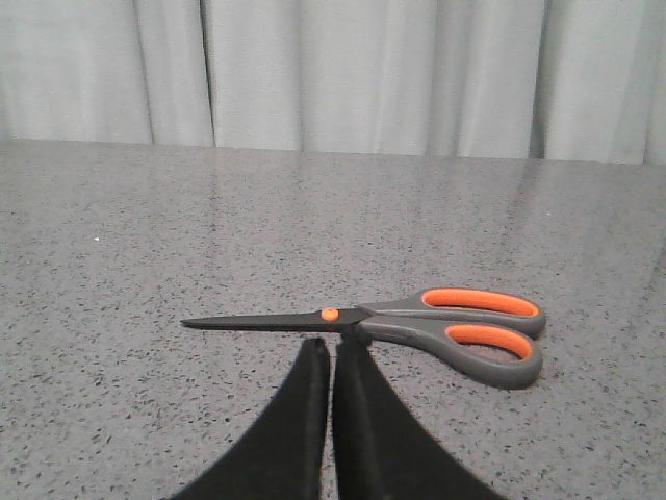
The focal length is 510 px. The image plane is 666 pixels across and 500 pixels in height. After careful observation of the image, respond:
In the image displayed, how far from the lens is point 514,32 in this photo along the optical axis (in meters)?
0.59

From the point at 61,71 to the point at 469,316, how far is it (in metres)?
0.51

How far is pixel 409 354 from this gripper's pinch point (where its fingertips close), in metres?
0.17

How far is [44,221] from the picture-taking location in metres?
0.40

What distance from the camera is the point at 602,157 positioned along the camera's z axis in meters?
0.66

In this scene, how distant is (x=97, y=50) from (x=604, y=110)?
589mm

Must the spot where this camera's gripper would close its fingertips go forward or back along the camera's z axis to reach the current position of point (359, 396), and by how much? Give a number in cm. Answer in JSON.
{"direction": "back", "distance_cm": 2.9}

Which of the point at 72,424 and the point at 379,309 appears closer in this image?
the point at 72,424

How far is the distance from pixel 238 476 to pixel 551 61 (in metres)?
0.68

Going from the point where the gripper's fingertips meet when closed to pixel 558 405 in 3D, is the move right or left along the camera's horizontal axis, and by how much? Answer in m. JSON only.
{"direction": "right", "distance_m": 0.106}

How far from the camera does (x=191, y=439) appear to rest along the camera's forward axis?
212 mm

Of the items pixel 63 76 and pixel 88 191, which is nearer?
pixel 88 191

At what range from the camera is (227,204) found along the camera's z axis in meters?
0.46

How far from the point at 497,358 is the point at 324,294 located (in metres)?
0.11

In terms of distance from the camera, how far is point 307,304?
1.027 ft

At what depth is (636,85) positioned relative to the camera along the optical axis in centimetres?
61.9

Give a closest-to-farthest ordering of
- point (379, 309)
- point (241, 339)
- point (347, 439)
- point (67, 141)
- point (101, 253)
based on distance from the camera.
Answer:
point (347, 439) → point (241, 339) → point (379, 309) → point (101, 253) → point (67, 141)

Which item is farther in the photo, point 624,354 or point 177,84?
point 177,84

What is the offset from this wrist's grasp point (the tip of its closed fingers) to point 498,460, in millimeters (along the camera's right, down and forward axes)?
(68, 62, 96)

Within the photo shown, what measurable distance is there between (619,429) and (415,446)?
8.09 inches

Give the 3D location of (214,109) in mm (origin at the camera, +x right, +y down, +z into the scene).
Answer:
(-137, -138, 594)

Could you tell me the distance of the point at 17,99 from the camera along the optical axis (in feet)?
1.90

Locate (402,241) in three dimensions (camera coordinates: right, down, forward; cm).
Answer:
(5.4, 0.9, 40.6)

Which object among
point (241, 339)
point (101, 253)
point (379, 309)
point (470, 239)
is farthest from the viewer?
point (470, 239)

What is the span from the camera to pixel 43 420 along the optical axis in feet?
0.71

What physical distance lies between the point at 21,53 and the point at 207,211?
1.029ft

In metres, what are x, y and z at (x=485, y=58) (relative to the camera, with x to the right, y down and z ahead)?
(0.174, -0.196, 0.594)
